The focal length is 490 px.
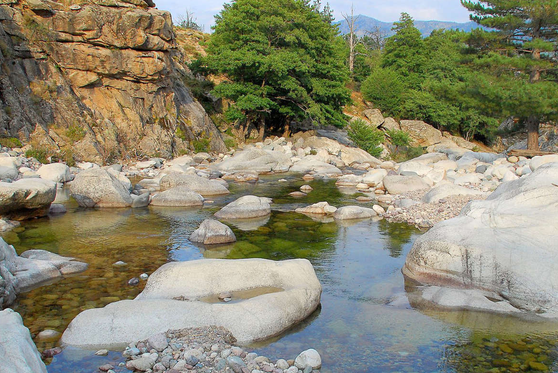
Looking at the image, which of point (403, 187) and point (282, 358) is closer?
point (282, 358)

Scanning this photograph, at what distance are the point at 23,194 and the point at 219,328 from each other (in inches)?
358

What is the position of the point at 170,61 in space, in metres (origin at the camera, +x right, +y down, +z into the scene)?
(-7.12, -8.27, 32.96)

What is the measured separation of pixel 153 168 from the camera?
26274 millimetres

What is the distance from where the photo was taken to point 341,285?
9.49 metres

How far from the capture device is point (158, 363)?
6.17 m

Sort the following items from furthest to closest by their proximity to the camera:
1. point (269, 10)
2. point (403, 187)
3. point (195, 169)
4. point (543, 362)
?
1. point (269, 10)
2. point (195, 169)
3. point (403, 187)
4. point (543, 362)

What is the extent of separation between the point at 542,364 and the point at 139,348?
17.6 ft

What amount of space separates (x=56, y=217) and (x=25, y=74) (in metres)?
14.9

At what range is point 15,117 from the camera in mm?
24490

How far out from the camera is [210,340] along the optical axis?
264 inches

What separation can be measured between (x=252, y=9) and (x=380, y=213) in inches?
810

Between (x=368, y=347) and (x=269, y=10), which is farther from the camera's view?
(x=269, y=10)

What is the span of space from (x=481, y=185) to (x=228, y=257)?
11.5 meters

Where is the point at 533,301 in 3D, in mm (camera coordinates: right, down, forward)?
(4280, 1924, 7893)

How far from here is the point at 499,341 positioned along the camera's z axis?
6925 millimetres

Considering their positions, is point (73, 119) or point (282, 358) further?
point (73, 119)

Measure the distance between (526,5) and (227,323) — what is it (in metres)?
21.3

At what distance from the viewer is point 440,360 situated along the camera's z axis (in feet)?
21.1

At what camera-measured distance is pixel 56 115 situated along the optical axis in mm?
26336

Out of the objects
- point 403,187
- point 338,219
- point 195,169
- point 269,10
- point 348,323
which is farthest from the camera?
point 269,10

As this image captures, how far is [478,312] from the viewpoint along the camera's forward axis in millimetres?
7962

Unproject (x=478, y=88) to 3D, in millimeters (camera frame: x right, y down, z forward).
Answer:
(9792, -4805, 23470)
